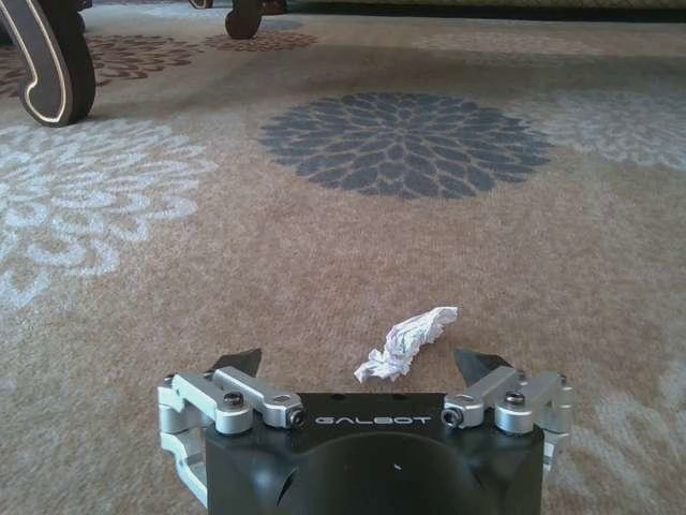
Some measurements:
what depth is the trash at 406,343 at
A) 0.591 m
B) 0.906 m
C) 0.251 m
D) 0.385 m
C
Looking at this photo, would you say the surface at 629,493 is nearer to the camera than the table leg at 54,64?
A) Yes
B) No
A
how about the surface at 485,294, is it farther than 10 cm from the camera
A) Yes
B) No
A
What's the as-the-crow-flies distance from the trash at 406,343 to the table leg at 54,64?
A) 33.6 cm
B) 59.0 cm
B
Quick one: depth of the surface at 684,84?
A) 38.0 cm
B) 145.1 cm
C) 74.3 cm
C
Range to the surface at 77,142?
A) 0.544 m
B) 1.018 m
A
